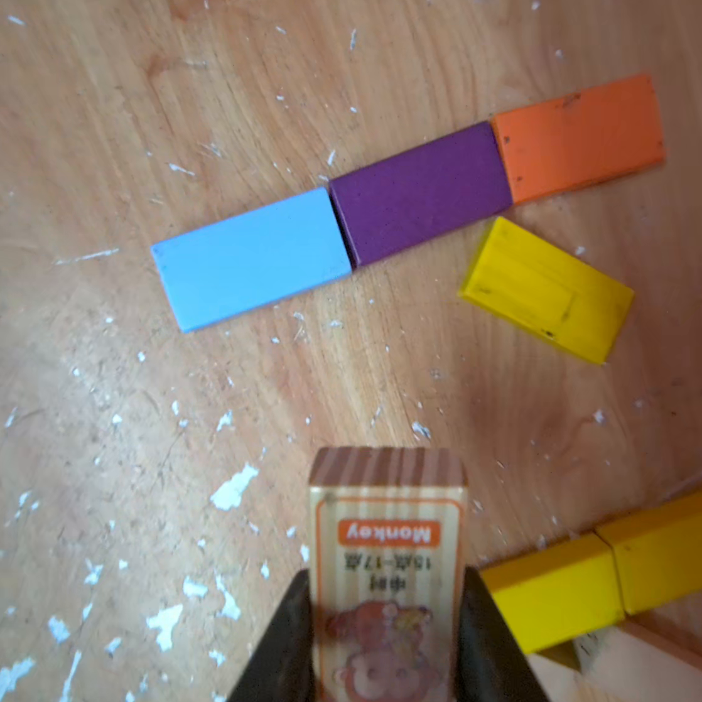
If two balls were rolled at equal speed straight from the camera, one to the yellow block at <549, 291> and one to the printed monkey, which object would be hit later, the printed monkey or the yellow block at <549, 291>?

the yellow block

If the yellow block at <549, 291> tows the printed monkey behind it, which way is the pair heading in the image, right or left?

right

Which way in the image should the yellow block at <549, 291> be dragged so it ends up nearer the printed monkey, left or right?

left

